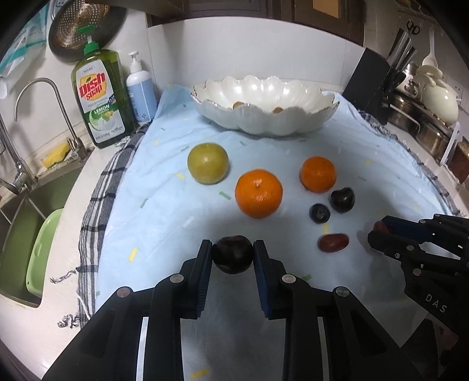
Were the black knife block at <367, 90> swapped with the round orange fruit at <258, 191>, would the black knife block at <367, 90> move toward the left side of the frame?
Options: yes | no
yes

Suppose the black knife block at <367, 90> is dragged straight away from the yellow-green round fruit at <207, 160>. Which way does it move in the camera's view, right or left?
Options: left | right
right

Would a student be correct in claiming the camera is closer to the black knife block at <367, 90> than to the round orange fruit at <258, 191>?
Options: no | yes
no

If y grows downward from the top of the photo, does the black knife block at <367, 90> have a smaller y than the yellow-green round fruit at <207, 160>?
Options: yes | no
yes

If you guide a person sharing the camera's view toward the light blue cloth at <163, 213> by clock directions, with 12 straight ahead, is it closer to 3 o'clock or 9 o'clock?
Options: 3 o'clock | 9 o'clock
9 o'clock

If you stood in front of the camera looking at it, would the light blue cloth at <163, 213> be on your right?
Options: no | yes
yes

